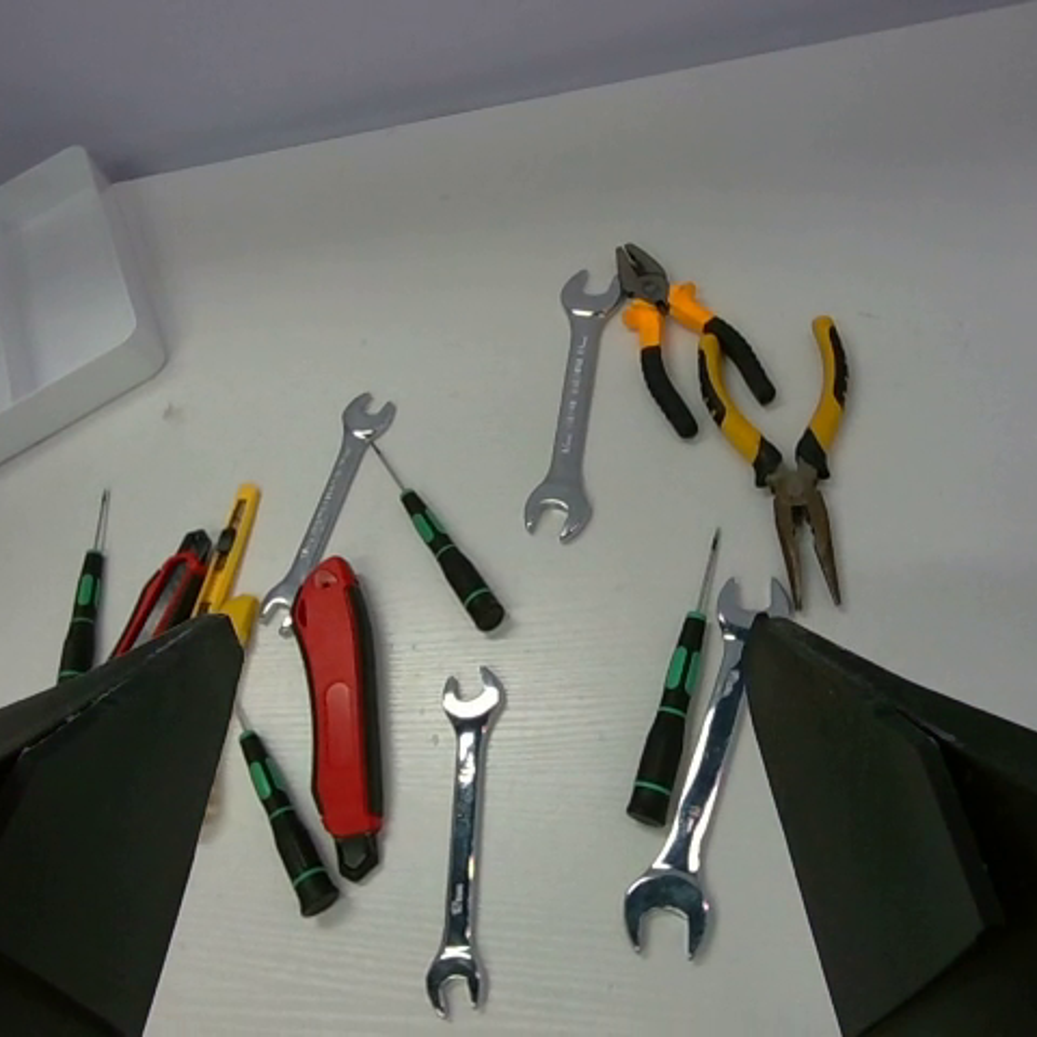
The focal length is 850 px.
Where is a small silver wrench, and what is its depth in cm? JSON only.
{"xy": [465, 843], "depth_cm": 37.8}
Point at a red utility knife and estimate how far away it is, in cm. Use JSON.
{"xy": [335, 726], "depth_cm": 40.6}
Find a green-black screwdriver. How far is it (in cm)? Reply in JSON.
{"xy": [675, 703], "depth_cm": 37.3}
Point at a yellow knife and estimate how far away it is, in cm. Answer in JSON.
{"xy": [230, 554], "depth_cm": 49.2}
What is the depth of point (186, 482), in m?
0.53
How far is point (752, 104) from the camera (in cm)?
55.7
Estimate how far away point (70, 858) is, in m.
0.09
